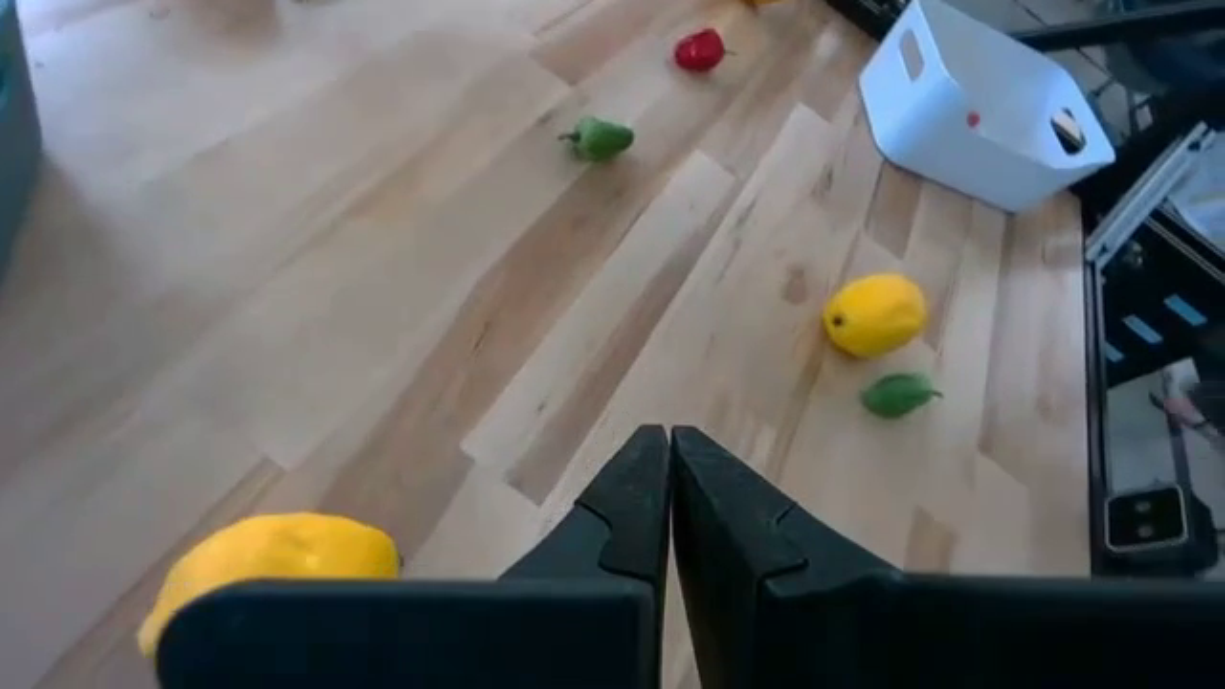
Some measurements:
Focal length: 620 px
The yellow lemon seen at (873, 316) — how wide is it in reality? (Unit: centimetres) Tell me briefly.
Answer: About 5.8 cm, judging by the image.
